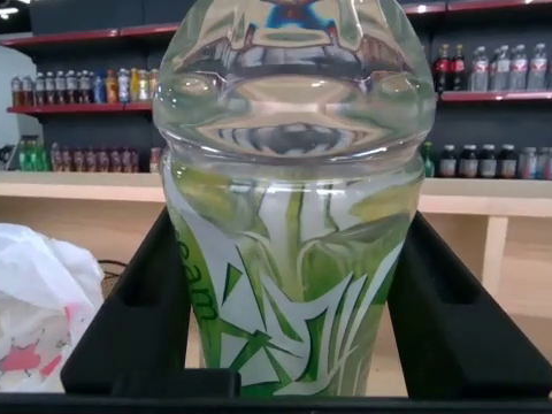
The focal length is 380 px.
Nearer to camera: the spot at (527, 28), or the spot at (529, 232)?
spot at (529, 232)
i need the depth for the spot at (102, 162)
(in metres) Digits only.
1.89
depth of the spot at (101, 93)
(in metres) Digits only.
1.79
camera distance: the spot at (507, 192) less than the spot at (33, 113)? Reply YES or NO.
YES
